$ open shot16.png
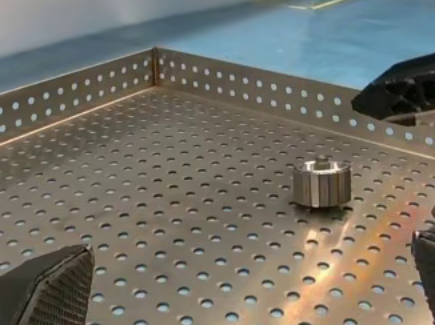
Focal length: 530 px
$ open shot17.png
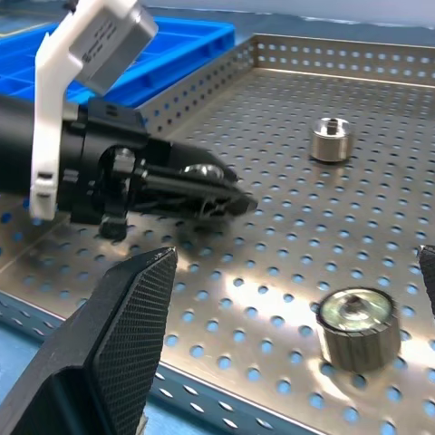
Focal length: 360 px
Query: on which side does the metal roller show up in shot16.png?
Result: Right.
